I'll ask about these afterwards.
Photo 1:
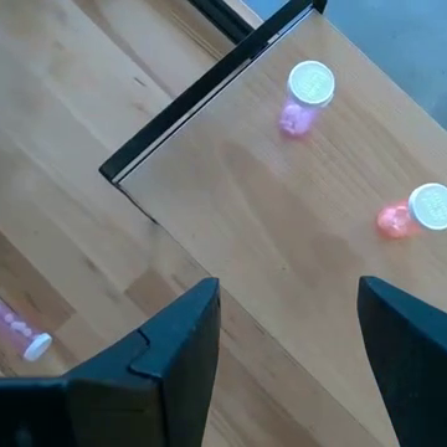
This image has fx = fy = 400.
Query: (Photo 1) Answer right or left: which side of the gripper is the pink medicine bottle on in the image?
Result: right
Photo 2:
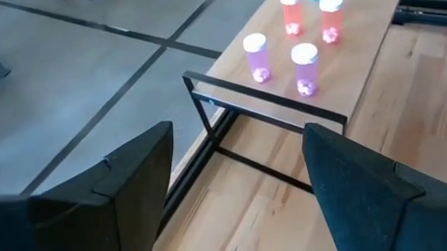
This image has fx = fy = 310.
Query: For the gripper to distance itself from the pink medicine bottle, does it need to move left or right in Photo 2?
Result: left
